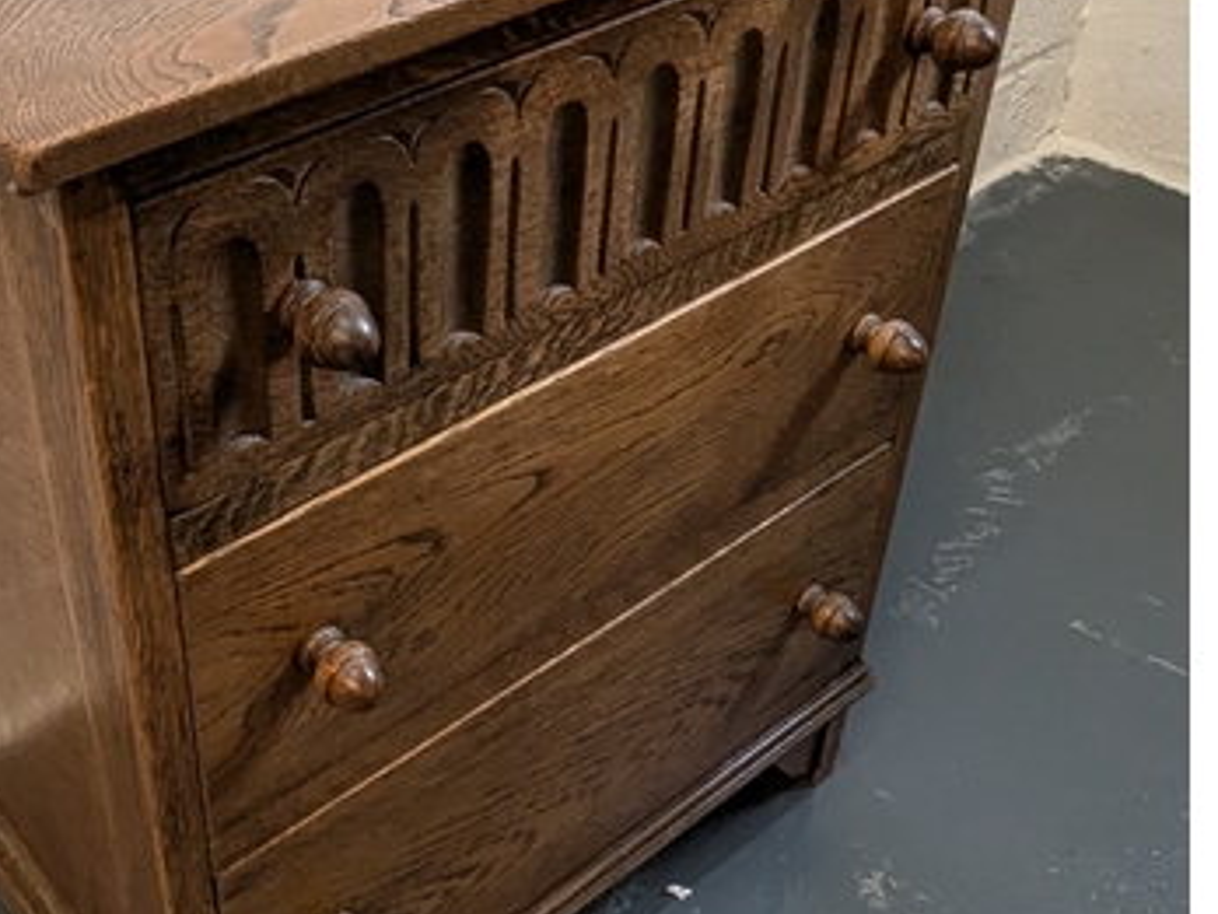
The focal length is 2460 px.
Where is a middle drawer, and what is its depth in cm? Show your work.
Location: (537, 523)
Edge pixels: (201, 747), (943, 250)
Size in pixels = √((943 - 201)² + (747 - 250)²) = 893 px
Actual size ≈ 47.5 cm
Depth = focal length · actual size / size in pixels = 2460 · 47.5 / 893 = 130.9 cm
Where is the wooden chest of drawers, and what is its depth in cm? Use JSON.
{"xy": [369, 295], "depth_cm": 115.9}
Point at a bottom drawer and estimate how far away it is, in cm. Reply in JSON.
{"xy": [537, 786], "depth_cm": 144.0}
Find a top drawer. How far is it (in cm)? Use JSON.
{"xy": [537, 204], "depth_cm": 119.0}
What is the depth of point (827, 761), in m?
1.73
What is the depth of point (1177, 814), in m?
1.71
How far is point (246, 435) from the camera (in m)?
1.14
